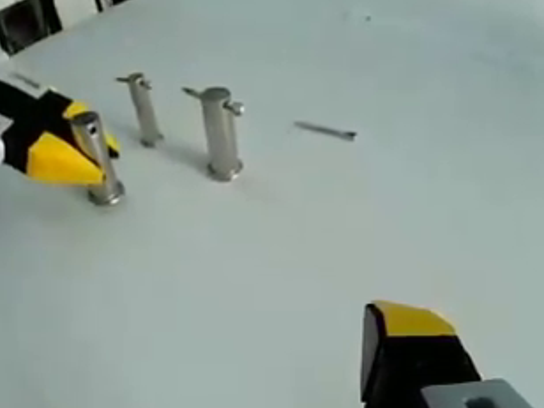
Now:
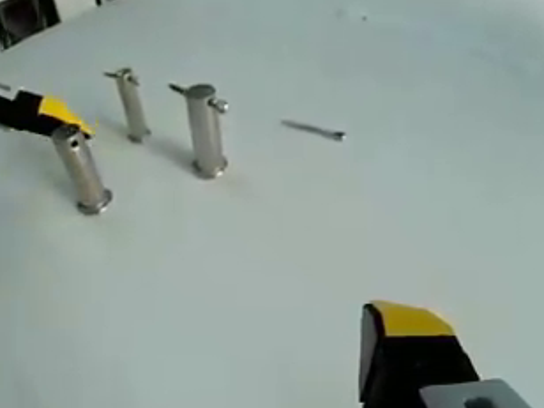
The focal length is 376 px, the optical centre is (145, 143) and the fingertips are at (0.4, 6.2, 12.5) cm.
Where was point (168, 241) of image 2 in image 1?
[185, 243]
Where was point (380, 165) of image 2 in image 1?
[390, 164]
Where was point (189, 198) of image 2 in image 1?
[203, 200]
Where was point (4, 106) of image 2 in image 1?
[28, 105]
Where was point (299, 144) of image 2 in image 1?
[311, 145]
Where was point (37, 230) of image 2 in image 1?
[51, 232]
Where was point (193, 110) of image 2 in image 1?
[208, 113]
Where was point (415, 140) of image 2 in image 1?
[422, 139]
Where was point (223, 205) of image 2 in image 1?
[235, 207]
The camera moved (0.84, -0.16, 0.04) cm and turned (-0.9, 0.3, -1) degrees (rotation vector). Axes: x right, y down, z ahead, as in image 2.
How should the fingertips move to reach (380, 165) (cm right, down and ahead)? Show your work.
In image 1: (390, 164)
Lens distortion: too large to triangulate
Depth ≈ 22.9 cm
Right of the camera ≈ 16.7 cm
Down from the camera ≈ 1.6 cm
From the fingertips = (right, down, depth) − fingertips = (16.7, 1.6, 22.9) − (0.4, 6.2, 12.5) = (16.3, -4.6, 10.4) cm
Between the fingers? no
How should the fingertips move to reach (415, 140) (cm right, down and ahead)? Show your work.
In image 1: (422, 139)
Lens distortion: too large to triangulate
Depth ≈ 23.9 cm
Right of the camera ≈ 21.2 cm
Down from the camera ≈ -0.2 cm
From the fingertips = (right, down, depth) − fingertips = (21.2, -0.2, 23.9) − (0.4, 6.2, 12.5) = (20.8, -6.4, 11.4) cm
Between the fingers? no
